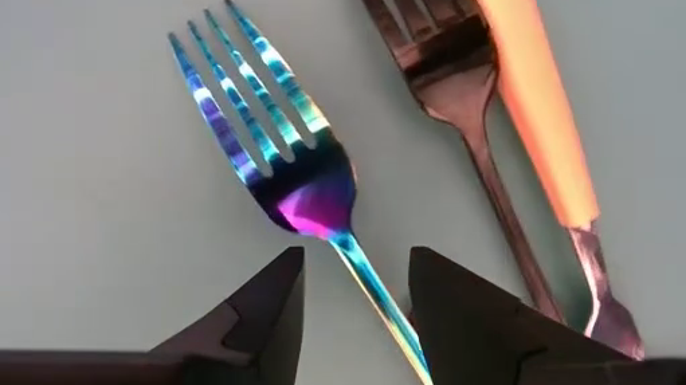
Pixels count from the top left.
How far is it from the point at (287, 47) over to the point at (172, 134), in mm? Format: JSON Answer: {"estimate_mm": 39}
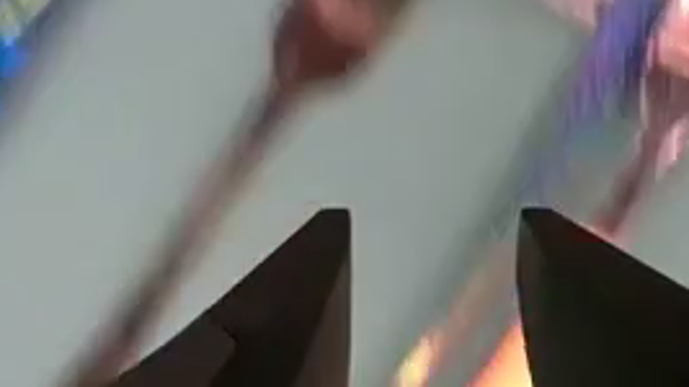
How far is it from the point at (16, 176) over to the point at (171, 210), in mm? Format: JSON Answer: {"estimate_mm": 42}
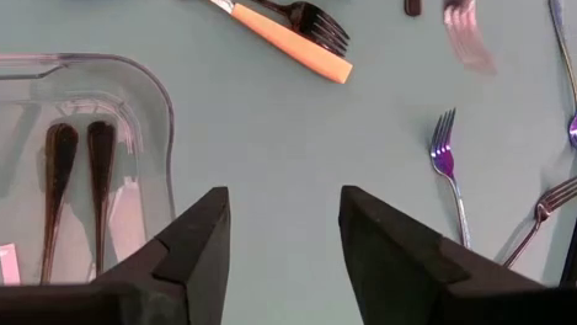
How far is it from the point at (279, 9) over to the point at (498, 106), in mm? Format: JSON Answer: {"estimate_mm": 263}
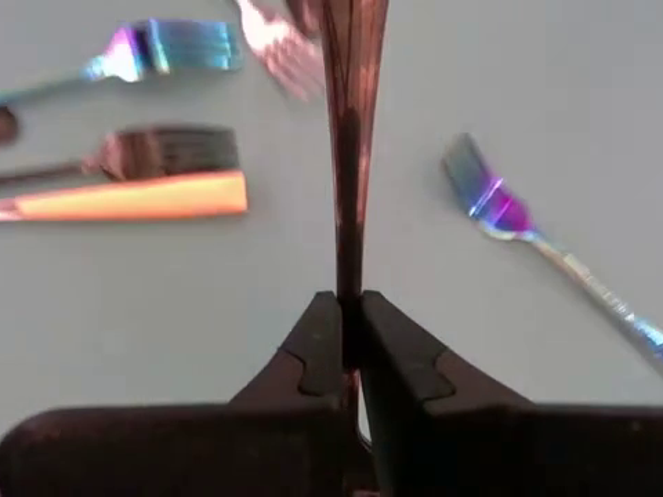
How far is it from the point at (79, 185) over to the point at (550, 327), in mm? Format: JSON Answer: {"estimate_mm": 266}
